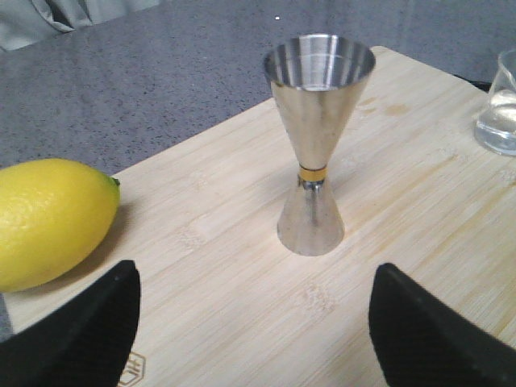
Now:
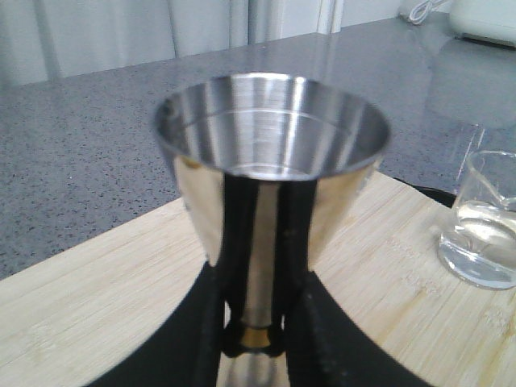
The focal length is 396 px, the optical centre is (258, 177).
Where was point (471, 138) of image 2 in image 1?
out of view
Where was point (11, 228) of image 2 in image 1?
[162, 120]
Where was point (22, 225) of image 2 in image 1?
[168, 118]
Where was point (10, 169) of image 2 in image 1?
[150, 80]
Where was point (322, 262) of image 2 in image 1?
[379, 139]
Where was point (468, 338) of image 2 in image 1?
[481, 186]
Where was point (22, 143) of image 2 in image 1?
[153, 60]
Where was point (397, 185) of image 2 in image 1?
[455, 80]
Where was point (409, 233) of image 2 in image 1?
[455, 118]
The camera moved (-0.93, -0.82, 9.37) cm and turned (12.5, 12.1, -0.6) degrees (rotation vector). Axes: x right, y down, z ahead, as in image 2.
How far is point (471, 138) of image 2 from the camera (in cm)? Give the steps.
Same point in image 1: out of view, so can't triangulate
Depth by eye ≈ 42.5 cm
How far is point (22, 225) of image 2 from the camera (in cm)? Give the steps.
Same point in image 1: (168, 118)
Lens distortion: small
With the camera's turn undone = (168, 118) rotated by (-12.5, -12.1, 0.6) degrees = (75, 203)
Parallax in x = 75 - 22 = 53 px
Pixels from centre = 75 - 258 = -183 px
Depth = (focal length × move right - pixels from centre × move ahead) / parallax = (396 × (-0.93) - (-183) × 9.37) / 53 = (-368.28 - (-1714.71)) / 53 = 1346.43 / 53 = 25.4 cm
